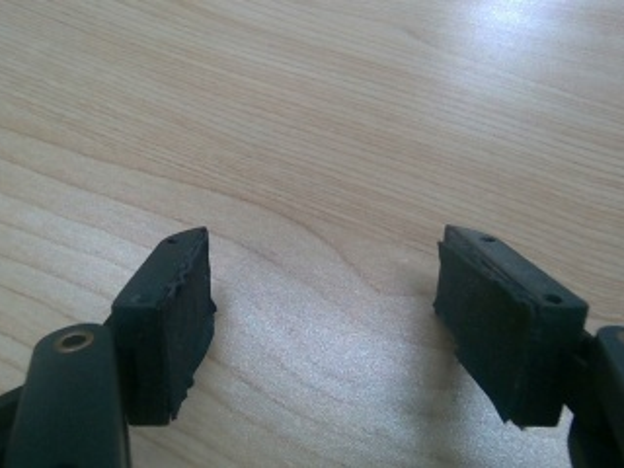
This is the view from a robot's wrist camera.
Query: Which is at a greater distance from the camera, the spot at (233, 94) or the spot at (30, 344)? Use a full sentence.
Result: Of the spot at (233, 94) and the spot at (30, 344), the one sitting further away is the spot at (233, 94).
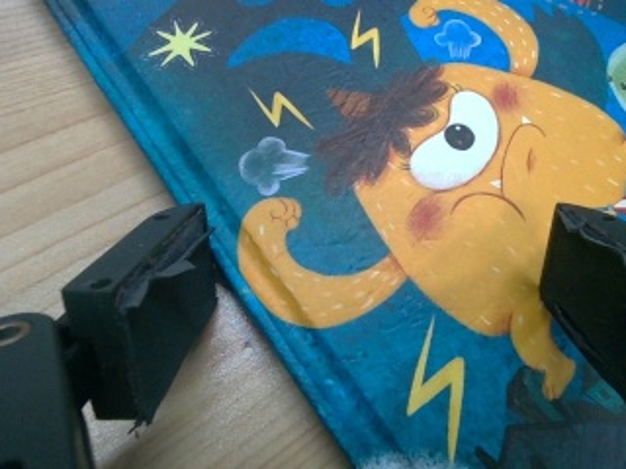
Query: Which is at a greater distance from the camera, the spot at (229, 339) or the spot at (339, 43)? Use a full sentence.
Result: Of the spot at (229, 339) and the spot at (339, 43), the one sitting further away is the spot at (339, 43).
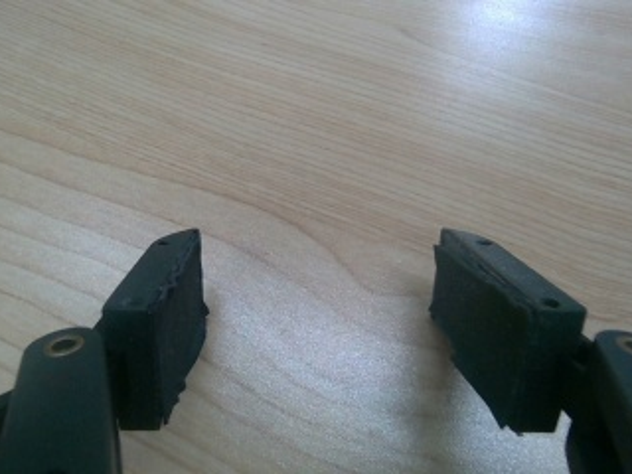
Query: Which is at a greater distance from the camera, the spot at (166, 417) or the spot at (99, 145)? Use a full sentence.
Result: Of the spot at (166, 417) and the spot at (99, 145), the one sitting further away is the spot at (99, 145).
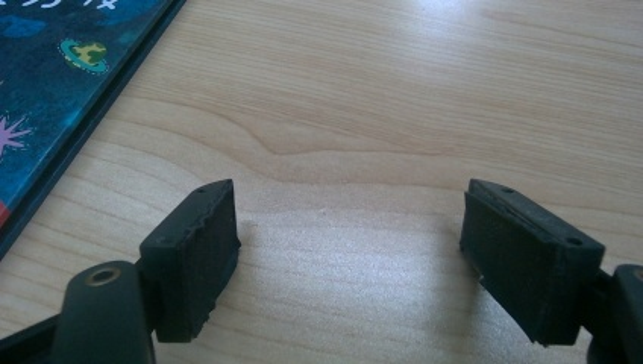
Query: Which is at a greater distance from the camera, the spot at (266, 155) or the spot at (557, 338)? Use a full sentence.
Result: Of the spot at (266, 155) and the spot at (557, 338), the one sitting further away is the spot at (266, 155).
